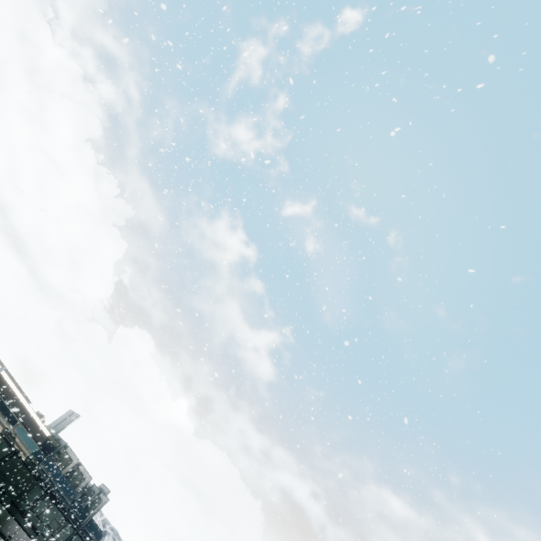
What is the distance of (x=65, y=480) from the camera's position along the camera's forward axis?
20237 millimetres

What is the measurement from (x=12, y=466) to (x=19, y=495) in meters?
1.92

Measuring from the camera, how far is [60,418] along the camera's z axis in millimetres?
27184

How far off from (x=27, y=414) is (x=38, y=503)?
5.81 meters

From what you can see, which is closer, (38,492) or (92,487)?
(38,492)

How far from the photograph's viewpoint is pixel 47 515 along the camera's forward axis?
62.6 ft

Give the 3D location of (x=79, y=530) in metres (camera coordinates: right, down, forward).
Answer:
(-13.31, 18.27, 20.31)

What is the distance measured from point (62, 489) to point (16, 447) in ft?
13.9

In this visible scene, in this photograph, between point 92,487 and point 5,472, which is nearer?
point 5,472

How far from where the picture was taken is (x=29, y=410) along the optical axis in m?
21.7

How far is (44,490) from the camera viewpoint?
19211 millimetres

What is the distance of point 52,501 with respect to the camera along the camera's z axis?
1940 centimetres

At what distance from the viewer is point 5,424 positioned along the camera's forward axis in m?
18.9

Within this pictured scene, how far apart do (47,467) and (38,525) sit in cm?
336

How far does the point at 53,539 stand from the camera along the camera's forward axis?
19.1m

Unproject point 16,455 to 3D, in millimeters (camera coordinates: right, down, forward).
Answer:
(-16139, 11845, 18570)

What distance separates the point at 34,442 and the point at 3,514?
3.85 m

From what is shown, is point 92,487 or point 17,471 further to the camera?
point 92,487

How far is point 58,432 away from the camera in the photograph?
970 inches

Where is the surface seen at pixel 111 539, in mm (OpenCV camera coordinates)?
(-21856, 37326, 40044)

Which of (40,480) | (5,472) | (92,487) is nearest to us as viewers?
(5,472)

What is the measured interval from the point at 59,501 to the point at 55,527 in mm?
1891

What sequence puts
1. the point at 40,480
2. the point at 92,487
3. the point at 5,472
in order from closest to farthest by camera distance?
1. the point at 5,472
2. the point at 40,480
3. the point at 92,487
